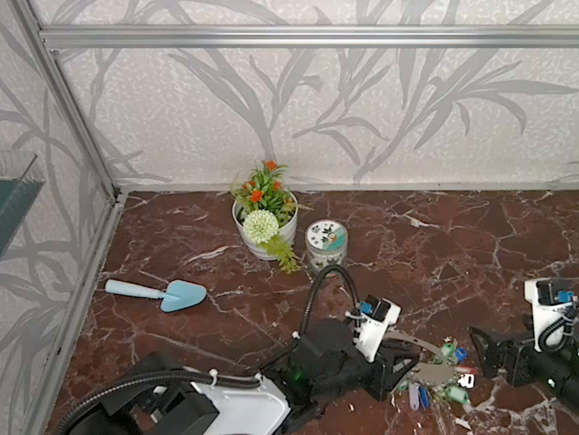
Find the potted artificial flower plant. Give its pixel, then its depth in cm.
(263, 211), 98.9 cm
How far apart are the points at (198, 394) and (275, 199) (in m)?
0.572
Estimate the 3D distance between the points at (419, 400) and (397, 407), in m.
0.040
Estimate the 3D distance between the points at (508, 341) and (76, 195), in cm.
95.4
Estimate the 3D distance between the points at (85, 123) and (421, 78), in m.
0.715
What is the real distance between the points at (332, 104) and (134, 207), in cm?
51.8
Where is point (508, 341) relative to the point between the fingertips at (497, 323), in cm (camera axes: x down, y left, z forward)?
0.8, 1.4, -9.6
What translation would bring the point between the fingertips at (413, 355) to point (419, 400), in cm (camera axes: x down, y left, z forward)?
8.8, -1.6, 4.5
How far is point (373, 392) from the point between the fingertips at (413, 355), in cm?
10.5
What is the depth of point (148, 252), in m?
1.130
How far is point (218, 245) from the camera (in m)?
1.135
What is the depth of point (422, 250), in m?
1.135
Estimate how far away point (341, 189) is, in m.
1.264
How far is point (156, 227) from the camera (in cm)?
117.5
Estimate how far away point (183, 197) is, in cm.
124.0
